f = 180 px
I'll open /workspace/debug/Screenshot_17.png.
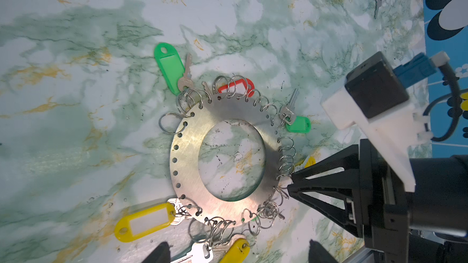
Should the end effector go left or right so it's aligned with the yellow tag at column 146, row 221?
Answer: left
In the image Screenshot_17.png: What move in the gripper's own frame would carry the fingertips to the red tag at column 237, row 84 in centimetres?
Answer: right 0.2 cm, up 5.6 cm, forward 15.6 cm
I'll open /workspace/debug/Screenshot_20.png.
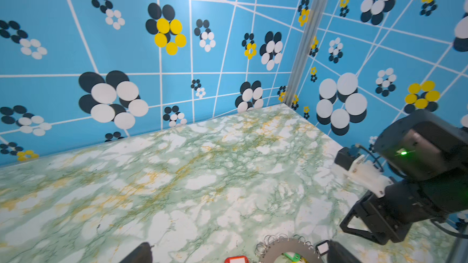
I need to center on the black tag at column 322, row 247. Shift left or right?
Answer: right
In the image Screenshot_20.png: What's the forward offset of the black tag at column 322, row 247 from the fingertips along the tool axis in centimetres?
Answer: 20.0 cm
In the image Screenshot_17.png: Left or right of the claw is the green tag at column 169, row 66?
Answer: left
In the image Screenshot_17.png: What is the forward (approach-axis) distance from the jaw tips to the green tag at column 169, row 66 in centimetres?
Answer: 12.3 cm
